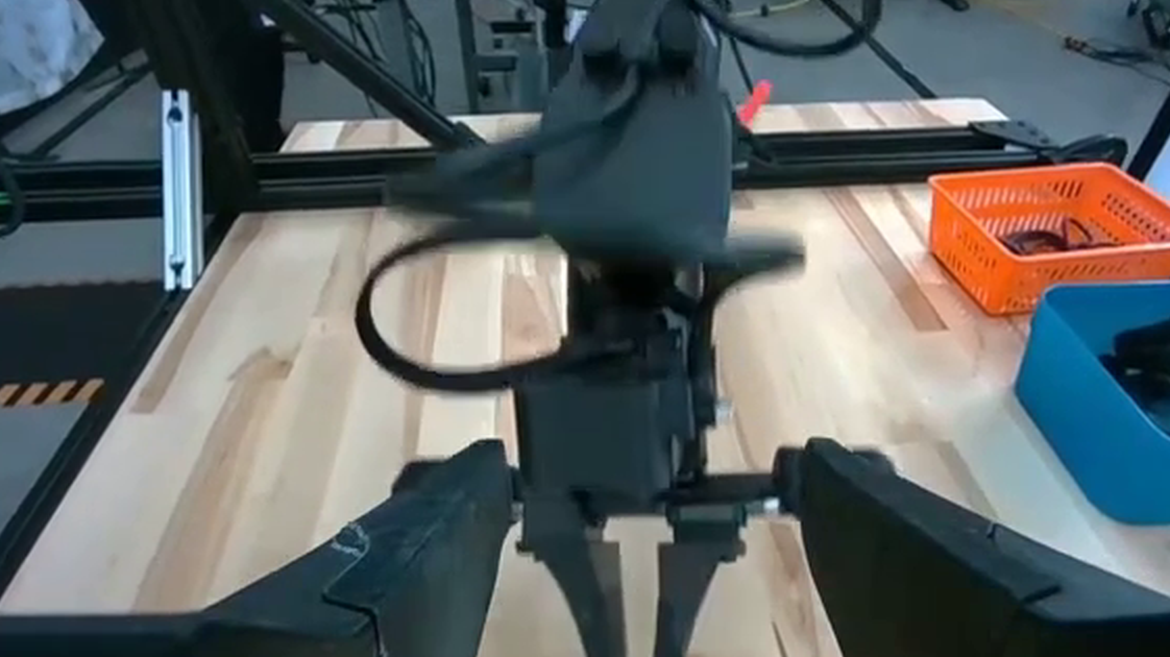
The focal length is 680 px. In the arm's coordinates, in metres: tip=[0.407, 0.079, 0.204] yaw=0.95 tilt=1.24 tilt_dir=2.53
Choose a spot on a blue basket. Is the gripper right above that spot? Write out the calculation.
Blue basket: at (1156, 478)
Going straight down, the gripper lands: below the picture
Offset right in the picture ≈ 0.248 m
Offset up in the picture ≈ 0.135 m
Picture right, in the arm's axes = (cos(yaw), sin(yaw)) = (cos(0.95), sin(0.95)) = (0.582, 0.813)
Picture up, in the arm's axes = (-sin(yaw), cos(yaw)) = (-0.813, 0.582)
Move = offset right * picture right + offset up * picture up = 0.248 * (0.582, 0.813) + 0.135 * (-0.813, 0.582) = (0.035, 0.280) m
Target = tip + move = (0.407, 0.079) + (0.035, 0.280) = (0.442, 0.359) m
Length of the move = sqrt(0.035^2 + 0.280^2) = 0.282 m
Lined up (within 0.02 m)? 0.282 >= 0.02, so no
